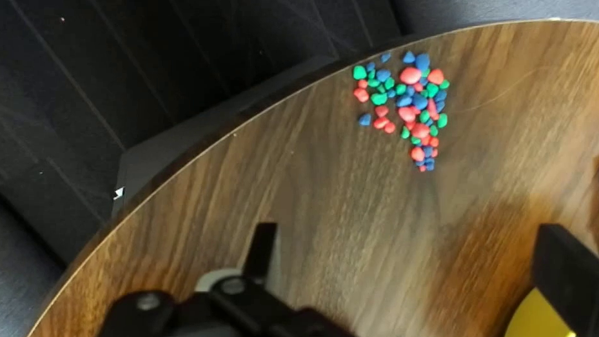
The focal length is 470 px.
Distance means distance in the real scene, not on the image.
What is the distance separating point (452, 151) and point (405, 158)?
0.103 feet

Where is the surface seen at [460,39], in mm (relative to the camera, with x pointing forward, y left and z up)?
(265, -90, 72)

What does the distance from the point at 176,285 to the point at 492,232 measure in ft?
0.681

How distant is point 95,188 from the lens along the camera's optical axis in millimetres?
1236

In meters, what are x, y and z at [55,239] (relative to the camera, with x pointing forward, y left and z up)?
(1.246, 0.632, -0.186)

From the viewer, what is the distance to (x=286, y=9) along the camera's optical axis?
1.221 metres

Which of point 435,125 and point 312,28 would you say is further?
point 312,28

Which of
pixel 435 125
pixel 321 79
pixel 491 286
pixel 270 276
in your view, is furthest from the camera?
pixel 491 286

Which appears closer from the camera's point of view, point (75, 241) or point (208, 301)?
point (208, 301)

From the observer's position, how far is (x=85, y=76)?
1154mm

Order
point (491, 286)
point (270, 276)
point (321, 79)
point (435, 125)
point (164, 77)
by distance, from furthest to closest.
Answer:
point (164, 77) > point (491, 286) > point (435, 125) > point (321, 79) > point (270, 276)

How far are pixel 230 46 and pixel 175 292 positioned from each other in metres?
1.030

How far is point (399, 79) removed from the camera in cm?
26.1

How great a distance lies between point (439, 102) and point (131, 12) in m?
1.037

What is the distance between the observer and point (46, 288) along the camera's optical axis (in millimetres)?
1055

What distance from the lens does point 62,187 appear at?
121.4 cm

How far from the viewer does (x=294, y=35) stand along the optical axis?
4.096 feet

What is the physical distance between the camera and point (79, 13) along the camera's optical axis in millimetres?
1111

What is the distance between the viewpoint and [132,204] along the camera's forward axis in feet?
0.816

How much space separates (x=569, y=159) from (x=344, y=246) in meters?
0.167

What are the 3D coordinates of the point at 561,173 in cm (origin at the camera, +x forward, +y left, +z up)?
(31.7, -17.9, -0.3)

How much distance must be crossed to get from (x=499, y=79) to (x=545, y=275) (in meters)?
0.163

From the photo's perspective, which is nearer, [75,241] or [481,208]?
[481,208]
